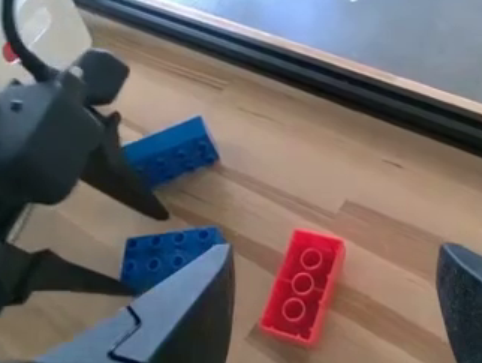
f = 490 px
Measured from the fingertips, the blue block seen at (171,152) is 26.4 cm away.
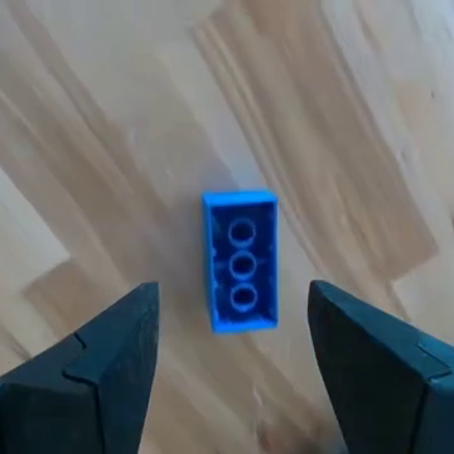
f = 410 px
Measured from the fingertips, the blue block seen at (240,227) is 8.6 cm away.
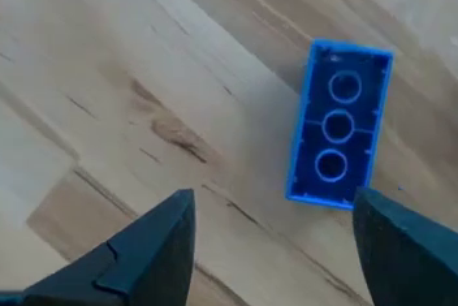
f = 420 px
Measured from the fingertips, the blue block seen at (349,68) is 8.3 cm away.
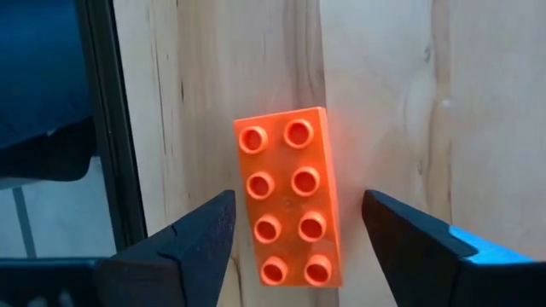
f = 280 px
Measured from the fingertips, the orange-red studded block seen at (283,141) is 3.1 cm away.
